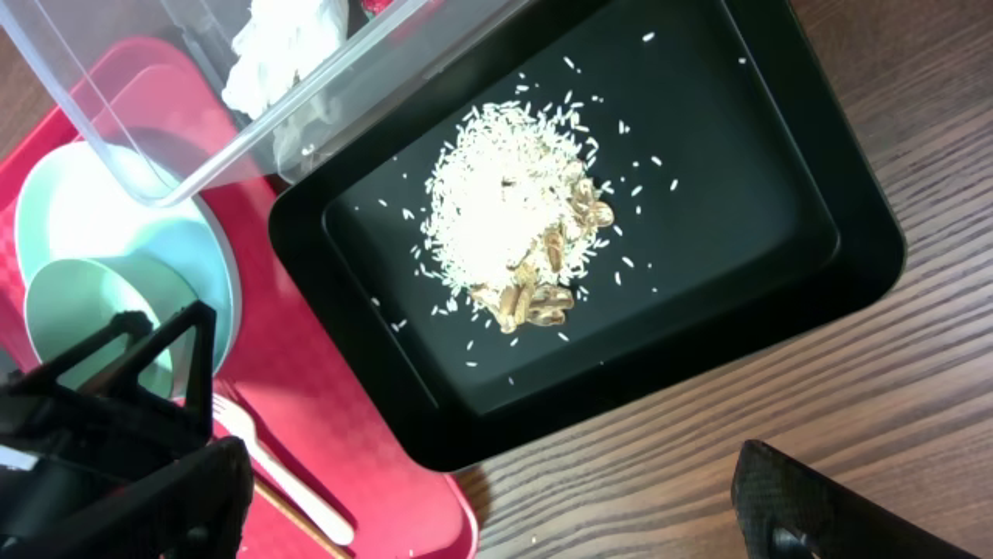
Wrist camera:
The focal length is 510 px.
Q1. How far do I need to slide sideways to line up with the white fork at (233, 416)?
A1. 19.3 centimetres to the left

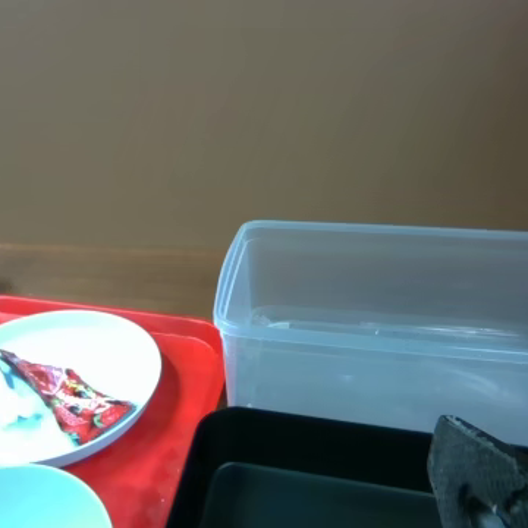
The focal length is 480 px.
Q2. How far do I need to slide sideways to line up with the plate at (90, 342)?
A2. 10.3 centimetres to the left

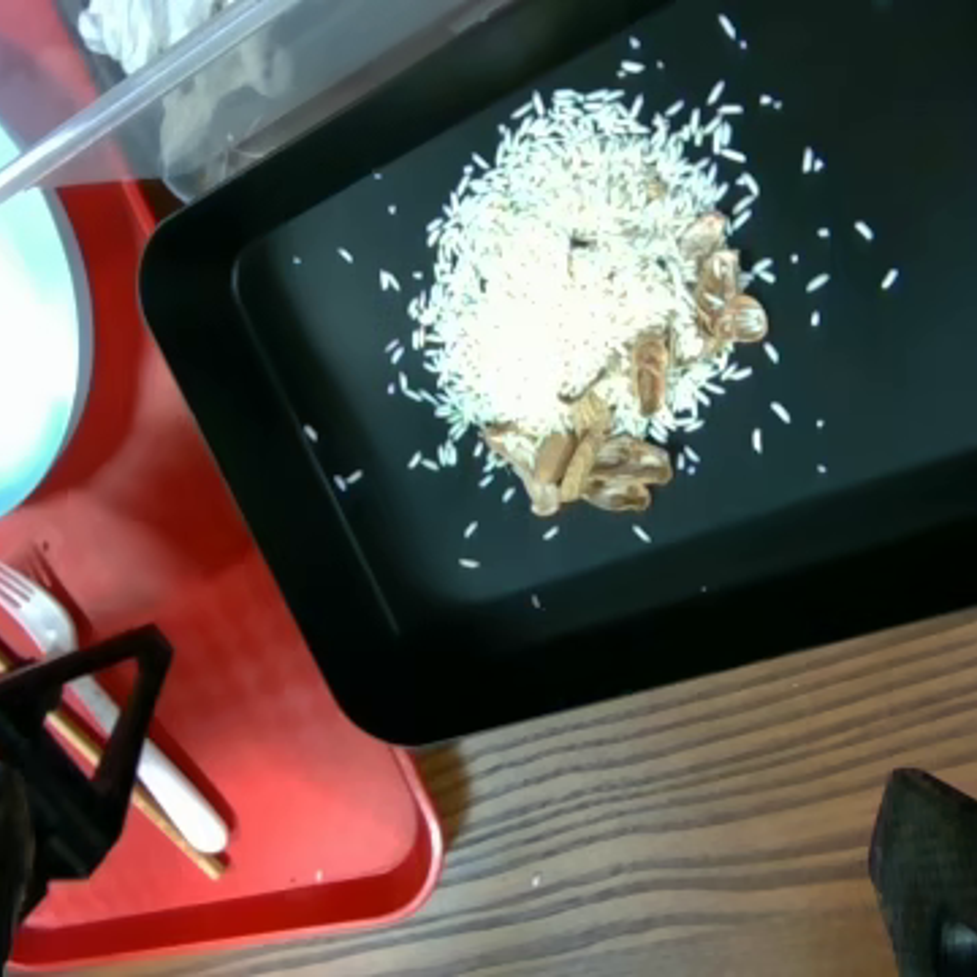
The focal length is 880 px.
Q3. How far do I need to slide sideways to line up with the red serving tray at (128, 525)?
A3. 13.1 centimetres to the left

